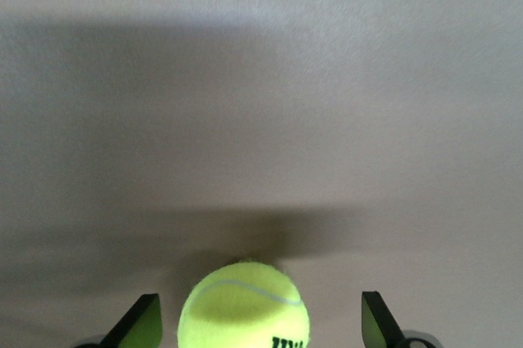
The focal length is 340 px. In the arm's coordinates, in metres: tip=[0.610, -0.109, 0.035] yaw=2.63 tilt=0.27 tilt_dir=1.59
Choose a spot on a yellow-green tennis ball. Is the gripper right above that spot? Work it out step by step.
Yellow-green tennis ball: at (243, 326)
Where the gripper would land: (261, 299)
Error right in the picture ~ -0.010 m
Error up in the picture ~ -0.003 m
Picture right, in the arm's axes = (cos(yaw), sin(yaw)) = (cos(2.63), sin(2.63)) = (-0.872, 0.490)
Picture up, in the arm's axes = (-sin(yaw), cos(yaw)) = (-0.490, -0.872)
Move = error right * picture right + error up * picture up = -0.010 * (-0.872, 0.490) + (-0.003) * (-0.490, -0.872) = (0.010, -0.002) m
Target = tip + move = (0.610, -0.109) + (0.010, -0.002) = (0.620, -0.111) m
Distance to move = sqrt(0.010**2 + (-0.002)**2) = 0.010 m
Lined up (within 0.02 m)? 0.010 < 0.02, so yes
